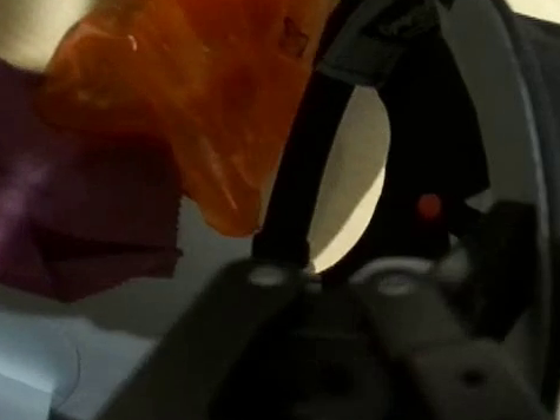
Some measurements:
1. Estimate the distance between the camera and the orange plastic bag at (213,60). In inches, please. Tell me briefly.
The depth is 15.1 inches.
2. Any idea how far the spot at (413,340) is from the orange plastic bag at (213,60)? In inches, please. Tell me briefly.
11.3 inches
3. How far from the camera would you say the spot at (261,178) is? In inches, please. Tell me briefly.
Roughly 15.9 inches.
